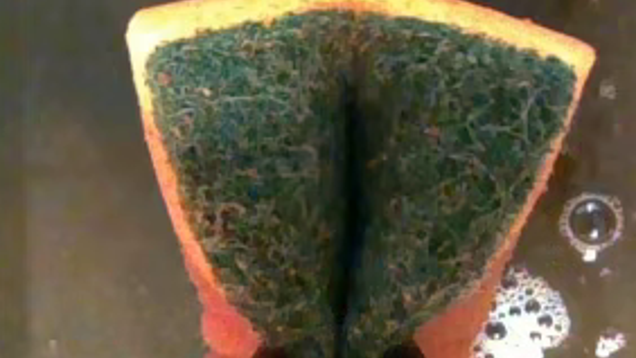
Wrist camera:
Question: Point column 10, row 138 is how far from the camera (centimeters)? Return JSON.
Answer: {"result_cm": 15.7}

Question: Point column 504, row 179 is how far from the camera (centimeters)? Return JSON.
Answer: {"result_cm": 8.5}

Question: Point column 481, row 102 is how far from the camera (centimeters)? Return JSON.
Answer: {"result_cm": 8.5}

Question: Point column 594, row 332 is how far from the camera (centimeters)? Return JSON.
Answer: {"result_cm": 13.8}

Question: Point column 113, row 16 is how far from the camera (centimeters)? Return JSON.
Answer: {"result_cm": 14.9}

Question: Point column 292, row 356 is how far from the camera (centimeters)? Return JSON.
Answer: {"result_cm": 8.2}

